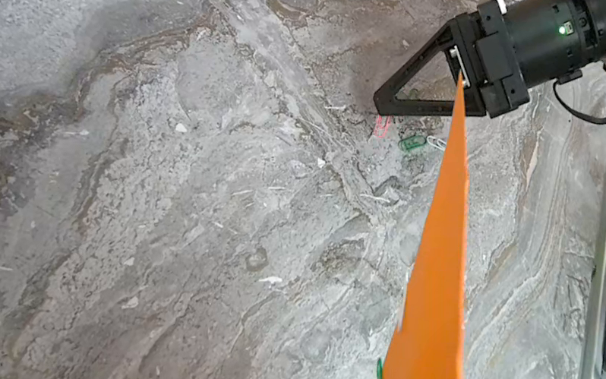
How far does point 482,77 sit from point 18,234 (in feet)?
0.83

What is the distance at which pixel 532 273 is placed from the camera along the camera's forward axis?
0.38m

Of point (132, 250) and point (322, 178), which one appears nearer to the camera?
point (132, 250)

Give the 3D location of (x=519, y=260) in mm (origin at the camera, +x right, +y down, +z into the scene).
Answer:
(168, 54, 378)

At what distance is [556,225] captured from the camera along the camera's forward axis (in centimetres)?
40.6

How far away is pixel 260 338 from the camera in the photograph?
0.989 feet

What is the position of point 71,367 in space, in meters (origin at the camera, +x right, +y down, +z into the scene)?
(-0.094, 0.071, 0.274)

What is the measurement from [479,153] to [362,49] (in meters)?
0.12

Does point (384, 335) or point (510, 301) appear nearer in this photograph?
point (384, 335)

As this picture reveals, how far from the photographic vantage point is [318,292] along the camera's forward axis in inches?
12.60

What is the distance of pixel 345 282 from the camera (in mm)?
327

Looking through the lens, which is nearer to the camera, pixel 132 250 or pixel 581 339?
pixel 132 250

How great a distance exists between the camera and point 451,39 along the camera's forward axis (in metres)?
0.32

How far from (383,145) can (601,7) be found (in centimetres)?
17.6

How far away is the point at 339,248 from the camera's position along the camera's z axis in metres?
0.33

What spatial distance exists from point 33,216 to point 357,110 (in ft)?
0.63

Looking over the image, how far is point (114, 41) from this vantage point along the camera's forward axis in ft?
1.09
